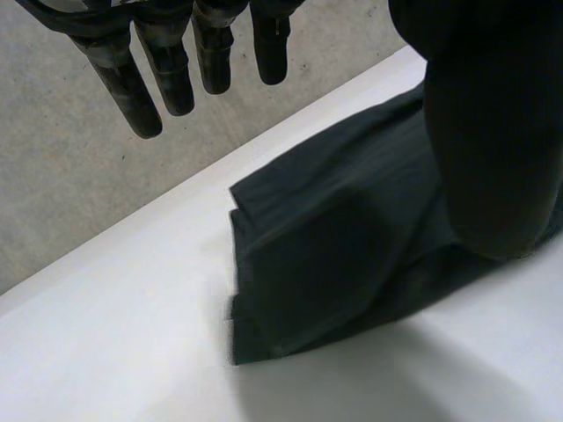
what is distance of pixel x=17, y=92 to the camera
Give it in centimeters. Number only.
56.9
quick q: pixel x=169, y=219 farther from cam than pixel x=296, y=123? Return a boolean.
false
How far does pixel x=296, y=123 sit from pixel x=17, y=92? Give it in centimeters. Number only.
48.6
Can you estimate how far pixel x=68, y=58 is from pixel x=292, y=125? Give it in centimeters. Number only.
41.1
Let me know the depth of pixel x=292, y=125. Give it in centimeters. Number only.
69.5
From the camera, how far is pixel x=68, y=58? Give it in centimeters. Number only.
58.4
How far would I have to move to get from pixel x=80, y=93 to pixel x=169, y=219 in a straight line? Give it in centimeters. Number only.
28.4
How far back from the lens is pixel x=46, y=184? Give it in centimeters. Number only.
61.7
